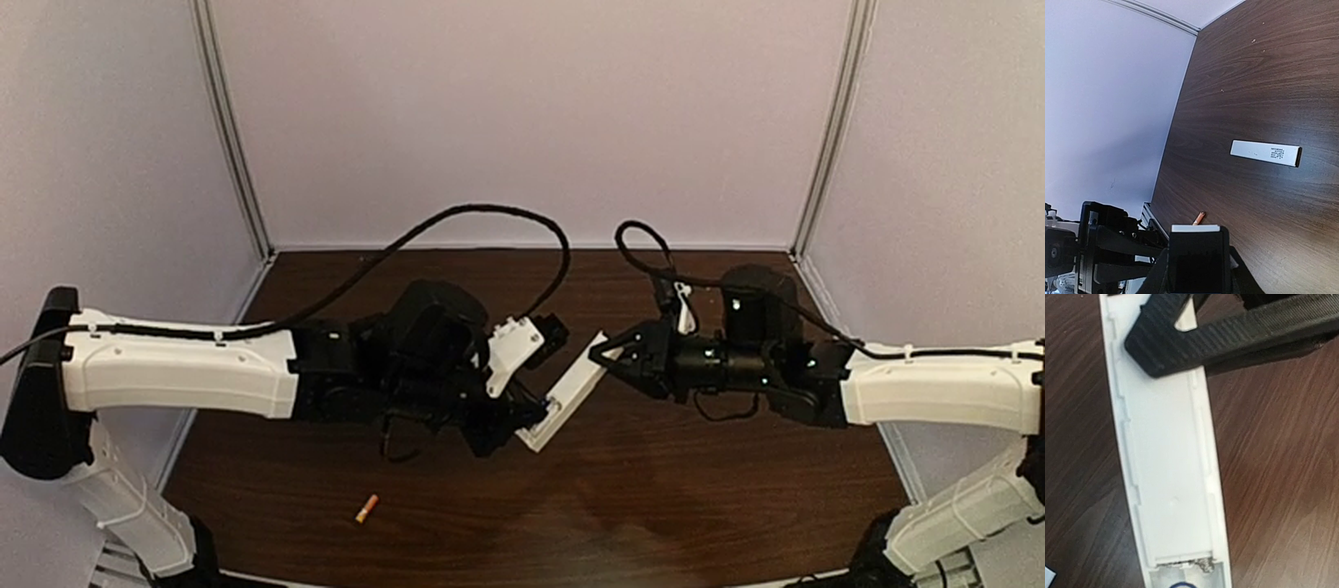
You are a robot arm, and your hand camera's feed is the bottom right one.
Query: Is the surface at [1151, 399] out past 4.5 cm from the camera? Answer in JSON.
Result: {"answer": true}
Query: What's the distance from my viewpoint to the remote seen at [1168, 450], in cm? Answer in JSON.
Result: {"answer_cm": 8.7}
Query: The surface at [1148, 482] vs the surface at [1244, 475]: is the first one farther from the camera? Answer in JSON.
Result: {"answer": false}
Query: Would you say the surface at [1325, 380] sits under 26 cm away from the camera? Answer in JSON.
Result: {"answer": false}
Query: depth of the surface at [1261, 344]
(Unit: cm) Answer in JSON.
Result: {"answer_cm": 7.9}
